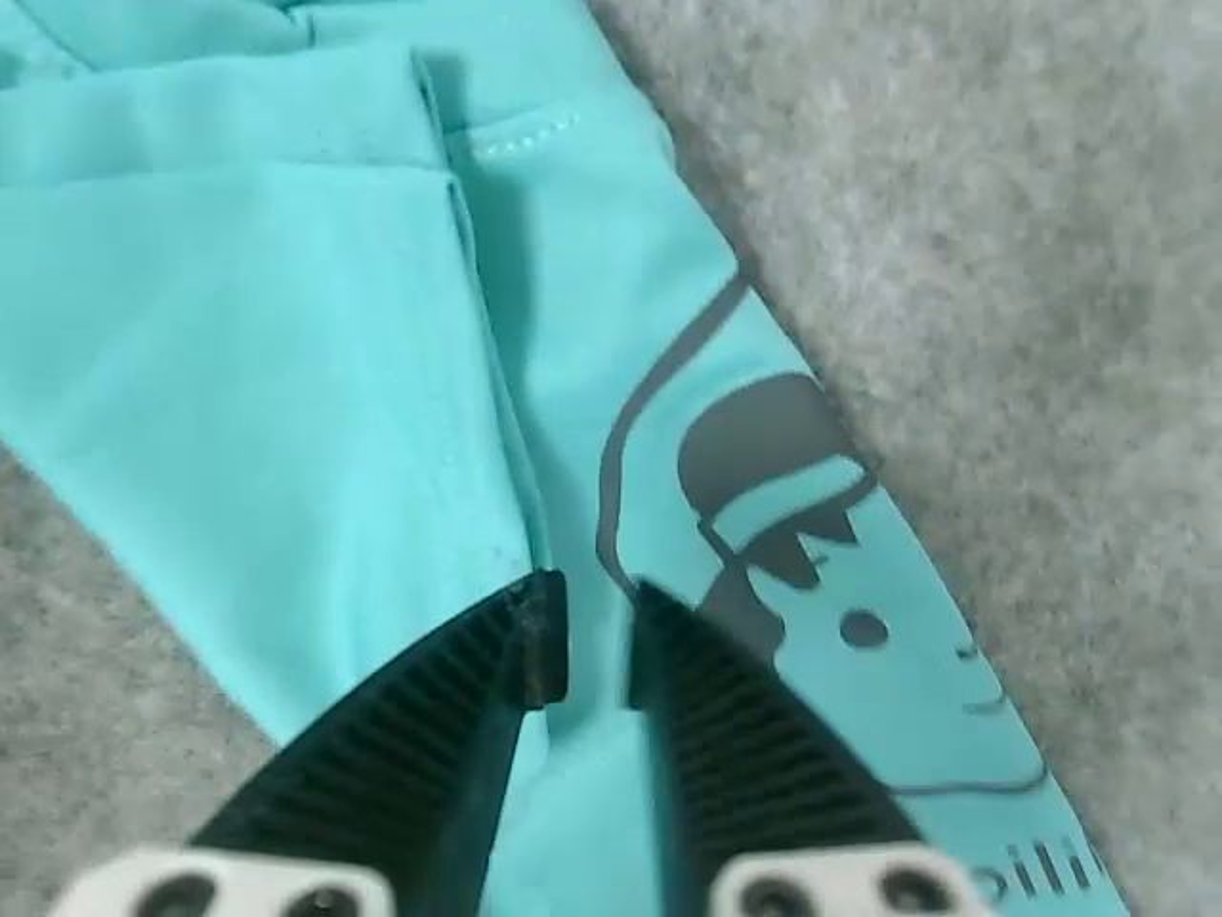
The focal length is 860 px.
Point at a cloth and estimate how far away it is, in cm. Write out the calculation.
Position in the image: (316, 325)
Endpoints: (212, 671), (775, 326)
Span in the image = sqrt((775 - 212)^2 + (671 - 326)^2) = 660 px
Real span: about 12.3 cm
Distance from the camera = focal length * real span / span in the image = 860 * 12.3 / 660 = 16.0 cm
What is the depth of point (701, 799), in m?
0.09
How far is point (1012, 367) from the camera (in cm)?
16.9
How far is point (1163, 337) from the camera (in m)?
0.17
